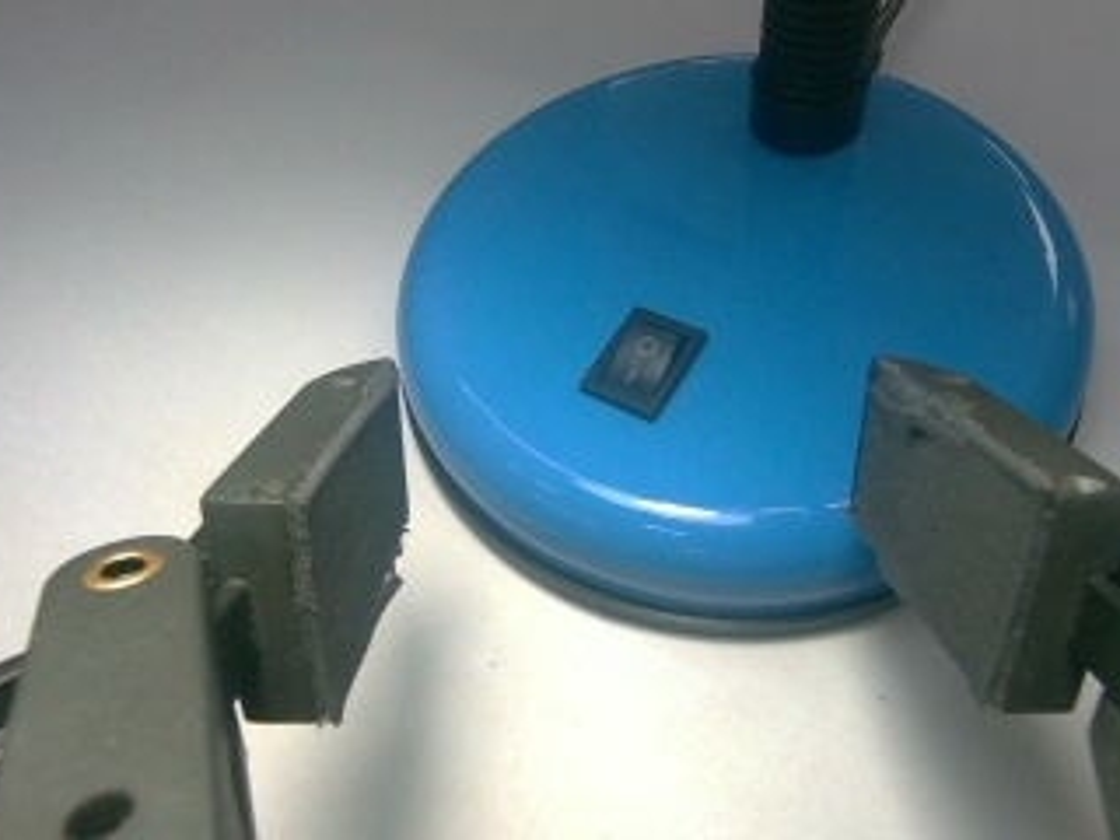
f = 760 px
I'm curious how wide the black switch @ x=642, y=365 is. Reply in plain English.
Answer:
That'd be about 0.6 inches.
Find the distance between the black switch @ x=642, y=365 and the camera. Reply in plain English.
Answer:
Approximately 5.4 inches.
